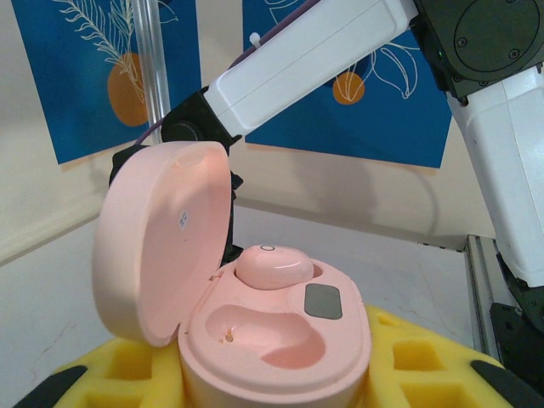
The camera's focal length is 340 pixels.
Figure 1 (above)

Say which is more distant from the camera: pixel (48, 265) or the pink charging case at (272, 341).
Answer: Pixel (48, 265).
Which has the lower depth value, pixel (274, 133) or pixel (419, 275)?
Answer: Pixel (419, 275).
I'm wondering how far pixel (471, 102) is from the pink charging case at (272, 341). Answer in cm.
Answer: 26.3 cm.
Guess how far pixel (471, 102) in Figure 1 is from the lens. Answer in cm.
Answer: 25.7 cm.
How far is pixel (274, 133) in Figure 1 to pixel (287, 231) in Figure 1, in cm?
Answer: 22.8 cm.
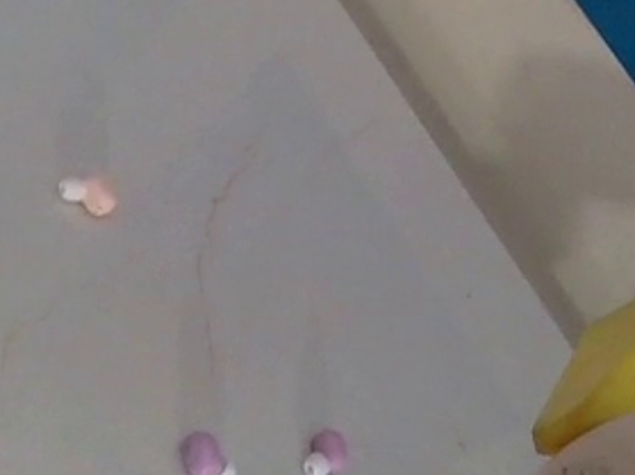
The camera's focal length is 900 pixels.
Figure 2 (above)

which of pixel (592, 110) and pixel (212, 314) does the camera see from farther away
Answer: Pixel (592, 110).
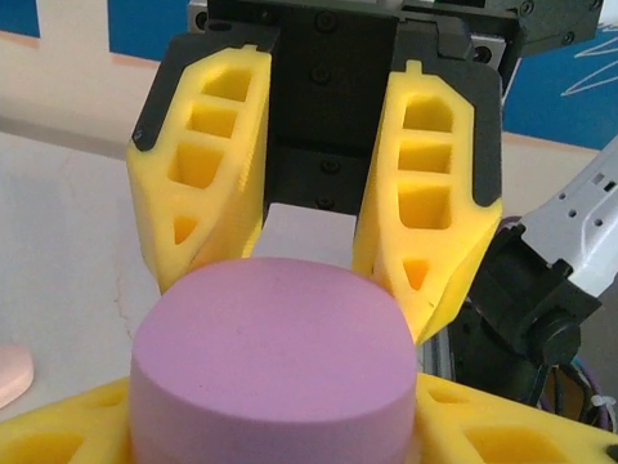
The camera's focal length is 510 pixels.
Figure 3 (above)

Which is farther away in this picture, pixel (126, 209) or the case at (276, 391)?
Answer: Pixel (126, 209).
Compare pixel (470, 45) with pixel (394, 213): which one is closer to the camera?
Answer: Pixel (394, 213).
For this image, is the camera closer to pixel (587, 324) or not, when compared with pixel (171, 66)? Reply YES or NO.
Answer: NO.
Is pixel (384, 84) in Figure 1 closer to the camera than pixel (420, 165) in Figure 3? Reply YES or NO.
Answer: NO.
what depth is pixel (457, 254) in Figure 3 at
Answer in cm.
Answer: 9.6 cm.
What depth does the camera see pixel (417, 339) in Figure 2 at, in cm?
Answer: 55.0 cm.
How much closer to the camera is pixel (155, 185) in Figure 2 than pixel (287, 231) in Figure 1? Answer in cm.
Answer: 19.1 cm.
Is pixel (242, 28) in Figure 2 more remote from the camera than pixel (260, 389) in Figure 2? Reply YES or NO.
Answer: YES.
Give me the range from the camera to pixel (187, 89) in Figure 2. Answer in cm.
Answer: 53.2 cm.
